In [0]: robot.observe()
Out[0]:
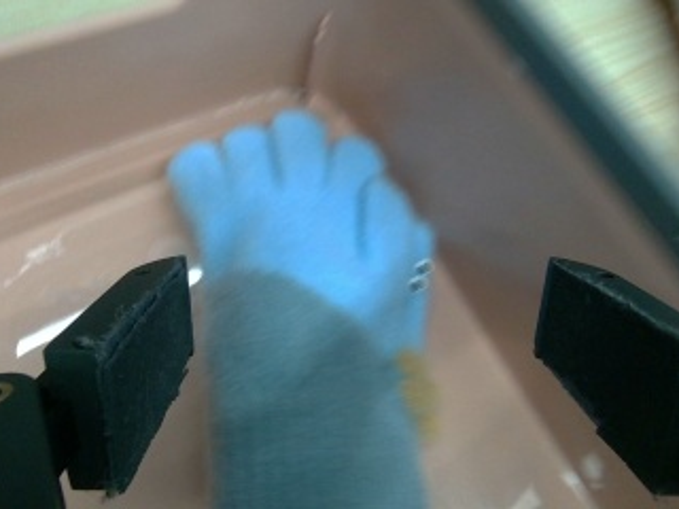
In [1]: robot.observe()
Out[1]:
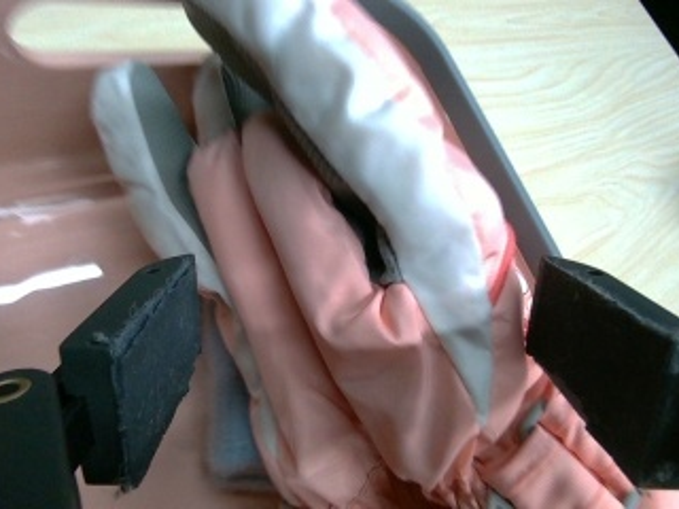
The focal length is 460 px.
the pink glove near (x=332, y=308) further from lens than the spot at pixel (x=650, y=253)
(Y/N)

N.

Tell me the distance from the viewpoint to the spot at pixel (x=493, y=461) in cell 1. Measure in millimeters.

98 mm.

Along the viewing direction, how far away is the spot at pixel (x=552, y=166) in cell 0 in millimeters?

119 mm.

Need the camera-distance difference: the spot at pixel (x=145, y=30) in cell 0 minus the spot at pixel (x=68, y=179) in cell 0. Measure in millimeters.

-26 mm.

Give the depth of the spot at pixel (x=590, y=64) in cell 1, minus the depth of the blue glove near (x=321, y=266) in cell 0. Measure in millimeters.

293 mm.

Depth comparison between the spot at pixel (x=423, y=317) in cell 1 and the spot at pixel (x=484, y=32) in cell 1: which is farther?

The spot at pixel (x=484, y=32) in cell 1.

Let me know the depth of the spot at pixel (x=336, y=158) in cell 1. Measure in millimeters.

84 mm.

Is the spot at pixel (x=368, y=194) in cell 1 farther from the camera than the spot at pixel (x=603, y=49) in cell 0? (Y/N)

N.

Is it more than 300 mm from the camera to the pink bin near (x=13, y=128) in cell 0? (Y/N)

N.

